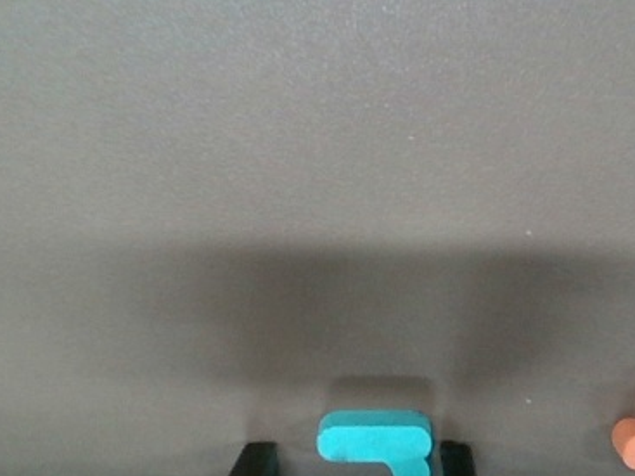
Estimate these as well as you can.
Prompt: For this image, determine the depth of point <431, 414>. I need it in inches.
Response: 6.2in

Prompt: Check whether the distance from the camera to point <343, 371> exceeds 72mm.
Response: yes

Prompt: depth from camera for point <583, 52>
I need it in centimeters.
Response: 13.7cm

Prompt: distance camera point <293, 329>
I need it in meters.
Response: 0.155m

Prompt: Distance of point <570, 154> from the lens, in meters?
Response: 0.141m

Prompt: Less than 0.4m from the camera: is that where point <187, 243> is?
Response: yes

